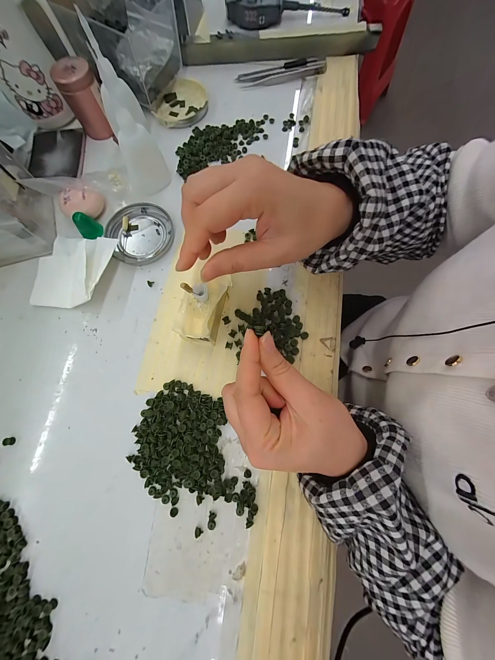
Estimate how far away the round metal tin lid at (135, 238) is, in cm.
28.7
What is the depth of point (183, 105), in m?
0.337
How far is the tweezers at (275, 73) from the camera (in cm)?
34.8
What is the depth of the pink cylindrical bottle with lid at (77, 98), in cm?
30.5
